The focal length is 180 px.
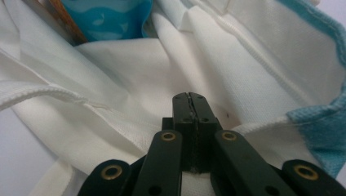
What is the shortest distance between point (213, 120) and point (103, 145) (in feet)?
0.25

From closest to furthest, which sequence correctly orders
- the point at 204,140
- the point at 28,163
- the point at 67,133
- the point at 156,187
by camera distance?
the point at 156,187 < the point at 204,140 < the point at 67,133 < the point at 28,163

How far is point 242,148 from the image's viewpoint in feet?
0.21

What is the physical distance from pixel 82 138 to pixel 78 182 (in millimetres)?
34

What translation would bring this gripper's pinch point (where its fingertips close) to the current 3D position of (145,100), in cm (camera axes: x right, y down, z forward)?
(-3.4, -0.4, 5.6)

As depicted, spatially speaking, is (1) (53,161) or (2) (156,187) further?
(1) (53,161)

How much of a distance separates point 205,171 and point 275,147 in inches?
1.67

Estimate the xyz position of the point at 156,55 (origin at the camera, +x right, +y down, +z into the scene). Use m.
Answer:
(-0.015, -0.040, 0.165)

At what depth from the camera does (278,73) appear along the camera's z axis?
0.13 meters

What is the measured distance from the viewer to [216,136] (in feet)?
0.24

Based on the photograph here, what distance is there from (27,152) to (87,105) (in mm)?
89

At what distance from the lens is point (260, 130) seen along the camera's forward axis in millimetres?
88

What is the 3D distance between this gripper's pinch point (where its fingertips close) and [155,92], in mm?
62

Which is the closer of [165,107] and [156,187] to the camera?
[156,187]

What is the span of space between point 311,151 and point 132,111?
13.0cm

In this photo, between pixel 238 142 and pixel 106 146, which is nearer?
pixel 238 142

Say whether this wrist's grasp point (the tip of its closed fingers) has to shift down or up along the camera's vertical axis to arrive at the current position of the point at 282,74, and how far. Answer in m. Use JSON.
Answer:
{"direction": "up", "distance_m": 0.023}

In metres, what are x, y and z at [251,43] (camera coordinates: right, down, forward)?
(0.064, -0.045, 0.146)

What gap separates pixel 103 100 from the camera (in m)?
0.15

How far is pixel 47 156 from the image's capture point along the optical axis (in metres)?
0.15

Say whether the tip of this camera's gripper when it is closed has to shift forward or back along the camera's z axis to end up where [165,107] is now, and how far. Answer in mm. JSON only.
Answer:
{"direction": "forward", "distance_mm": 51}

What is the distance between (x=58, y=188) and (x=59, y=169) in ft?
0.06

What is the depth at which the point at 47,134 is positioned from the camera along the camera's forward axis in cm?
13.0

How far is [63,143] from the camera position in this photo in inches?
4.92

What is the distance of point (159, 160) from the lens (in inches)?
2.38

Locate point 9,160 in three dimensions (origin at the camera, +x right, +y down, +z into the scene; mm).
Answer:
(-141, 54, 152)

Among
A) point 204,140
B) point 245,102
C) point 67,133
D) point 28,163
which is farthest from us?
point 28,163
